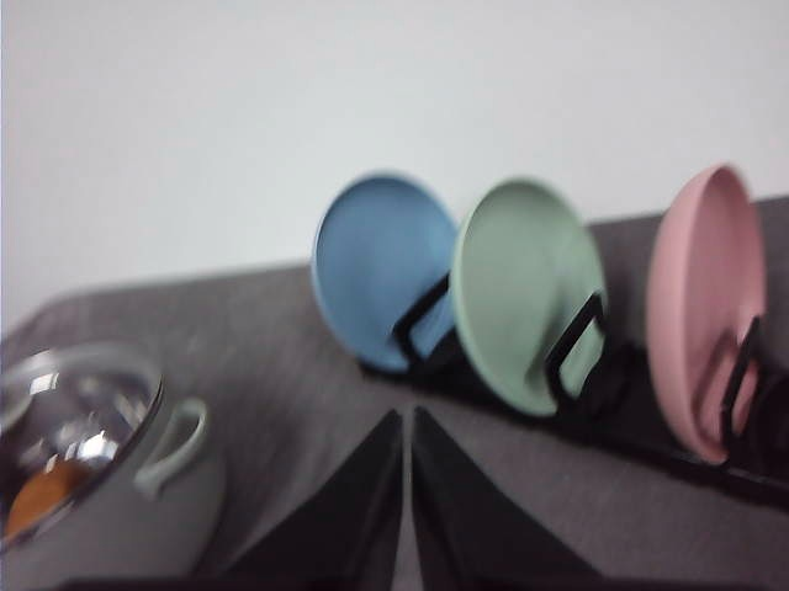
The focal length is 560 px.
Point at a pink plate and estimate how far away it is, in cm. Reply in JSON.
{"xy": [703, 309], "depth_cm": 41.7}
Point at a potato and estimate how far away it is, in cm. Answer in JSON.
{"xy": [43, 494], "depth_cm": 41.2}
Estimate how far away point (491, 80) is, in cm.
68.4
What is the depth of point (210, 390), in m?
0.653
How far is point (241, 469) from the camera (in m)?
0.530
